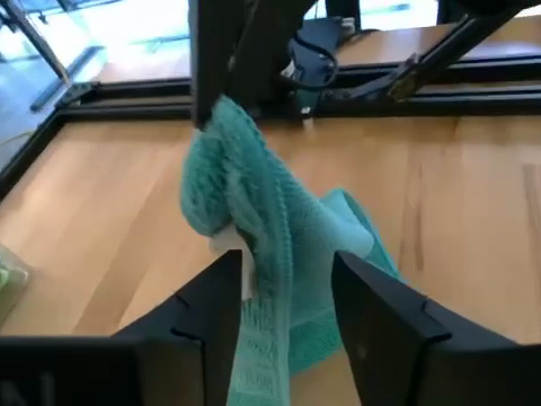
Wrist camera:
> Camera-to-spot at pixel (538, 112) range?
357 mm
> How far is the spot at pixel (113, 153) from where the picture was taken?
498 mm
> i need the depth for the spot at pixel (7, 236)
448 mm
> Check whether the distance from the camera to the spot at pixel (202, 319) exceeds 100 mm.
No
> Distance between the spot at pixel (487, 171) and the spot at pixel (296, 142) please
191 mm
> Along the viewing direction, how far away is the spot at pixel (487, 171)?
335 mm
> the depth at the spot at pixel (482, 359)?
47 mm
